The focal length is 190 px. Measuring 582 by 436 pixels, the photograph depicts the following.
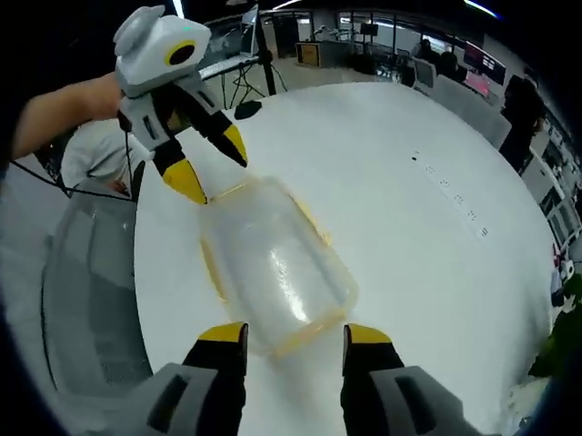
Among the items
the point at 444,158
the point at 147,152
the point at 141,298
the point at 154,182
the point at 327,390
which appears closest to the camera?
the point at 147,152

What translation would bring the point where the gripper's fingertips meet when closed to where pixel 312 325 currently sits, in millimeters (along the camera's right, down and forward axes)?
(12, 52, 72)

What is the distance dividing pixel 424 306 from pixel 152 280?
40.1 cm

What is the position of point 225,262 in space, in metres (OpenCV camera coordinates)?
(-0.090, 0.042, 0.249)

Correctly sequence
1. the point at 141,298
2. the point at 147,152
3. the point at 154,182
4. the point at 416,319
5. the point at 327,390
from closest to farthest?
the point at 147,152, the point at 327,390, the point at 416,319, the point at 141,298, the point at 154,182

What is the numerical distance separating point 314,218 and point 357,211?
6.6 centimetres

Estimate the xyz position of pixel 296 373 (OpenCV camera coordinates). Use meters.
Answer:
(0.005, 0.159, 0.172)

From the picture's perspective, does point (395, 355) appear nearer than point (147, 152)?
Yes

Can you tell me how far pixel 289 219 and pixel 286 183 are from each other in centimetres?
7.3

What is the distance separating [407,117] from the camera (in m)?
0.420

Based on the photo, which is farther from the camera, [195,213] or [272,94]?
[272,94]

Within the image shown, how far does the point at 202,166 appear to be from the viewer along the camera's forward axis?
1.204ft

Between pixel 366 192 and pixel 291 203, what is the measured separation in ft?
0.402

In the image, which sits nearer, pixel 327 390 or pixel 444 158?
pixel 327 390

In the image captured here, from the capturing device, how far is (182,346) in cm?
19.3

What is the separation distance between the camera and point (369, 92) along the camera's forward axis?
20.80 inches

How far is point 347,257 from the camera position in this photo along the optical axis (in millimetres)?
237

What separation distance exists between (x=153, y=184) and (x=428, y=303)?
0.586m

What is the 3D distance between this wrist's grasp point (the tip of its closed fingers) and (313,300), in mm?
92

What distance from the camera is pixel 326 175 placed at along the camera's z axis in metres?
0.311

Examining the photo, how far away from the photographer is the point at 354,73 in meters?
2.557

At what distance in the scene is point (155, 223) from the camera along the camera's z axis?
0.996ft

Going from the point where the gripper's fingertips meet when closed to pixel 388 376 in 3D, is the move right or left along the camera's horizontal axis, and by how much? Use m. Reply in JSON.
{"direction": "right", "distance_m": 0.024}

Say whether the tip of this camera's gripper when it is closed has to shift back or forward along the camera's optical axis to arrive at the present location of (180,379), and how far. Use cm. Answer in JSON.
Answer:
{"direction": "back", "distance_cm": 8.4}

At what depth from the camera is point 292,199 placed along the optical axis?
0.286 meters

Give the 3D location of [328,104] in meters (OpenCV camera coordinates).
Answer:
(0.109, -0.379, 0.468)

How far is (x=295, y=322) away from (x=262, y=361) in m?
0.061
